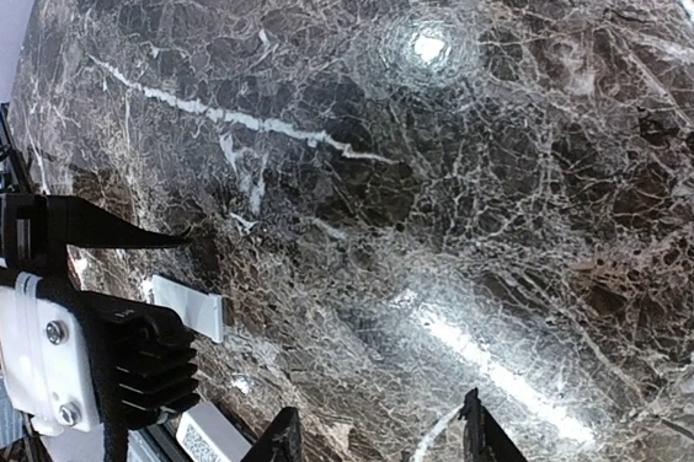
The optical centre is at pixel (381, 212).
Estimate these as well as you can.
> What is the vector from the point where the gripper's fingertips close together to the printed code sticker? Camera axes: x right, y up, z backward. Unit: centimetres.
-10.8, -8.1, -10.7
